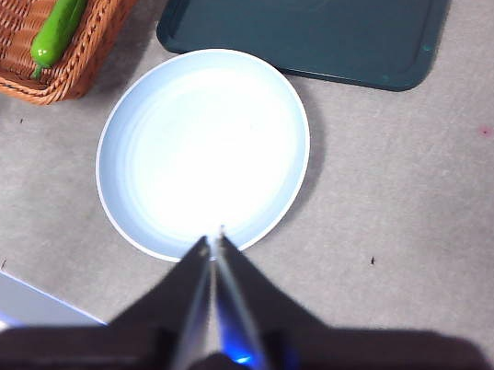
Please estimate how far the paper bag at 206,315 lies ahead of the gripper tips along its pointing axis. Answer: Not found.
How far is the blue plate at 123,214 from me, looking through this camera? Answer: 15.5 inches.
